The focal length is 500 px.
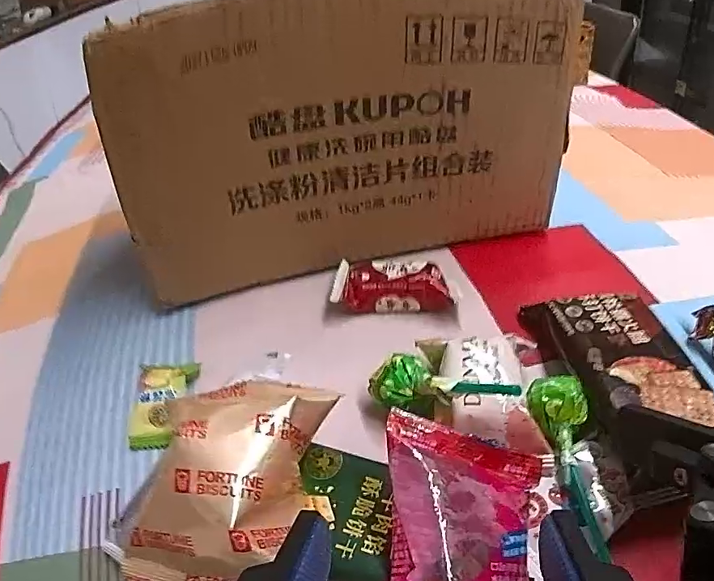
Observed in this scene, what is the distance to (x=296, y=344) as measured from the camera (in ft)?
0.745

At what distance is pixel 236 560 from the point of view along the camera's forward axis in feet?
0.386

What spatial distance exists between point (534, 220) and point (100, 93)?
0.770ft

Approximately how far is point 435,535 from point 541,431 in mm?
64

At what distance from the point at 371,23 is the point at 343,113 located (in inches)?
1.69

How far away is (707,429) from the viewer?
0.129 metres

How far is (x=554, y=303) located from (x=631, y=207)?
0.164 m

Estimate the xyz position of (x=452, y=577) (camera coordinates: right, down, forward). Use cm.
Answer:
(2.3, 7.1, 10.8)

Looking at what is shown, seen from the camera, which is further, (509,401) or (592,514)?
(509,401)

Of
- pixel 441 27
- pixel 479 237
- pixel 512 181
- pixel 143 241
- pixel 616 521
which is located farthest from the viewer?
pixel 479 237

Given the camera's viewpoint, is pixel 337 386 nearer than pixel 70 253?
Yes

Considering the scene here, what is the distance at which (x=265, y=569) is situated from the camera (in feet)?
0.279

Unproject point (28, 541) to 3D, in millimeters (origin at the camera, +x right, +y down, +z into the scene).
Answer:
(-144, 92, 156)

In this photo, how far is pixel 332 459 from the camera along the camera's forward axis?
6.51 inches

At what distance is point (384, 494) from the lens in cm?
15.0

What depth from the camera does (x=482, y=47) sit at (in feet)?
0.673

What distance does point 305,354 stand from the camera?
22.1cm

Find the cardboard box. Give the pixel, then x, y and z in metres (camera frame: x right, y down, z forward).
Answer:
[327, 136], at (-0.015, -0.070, 0.219)
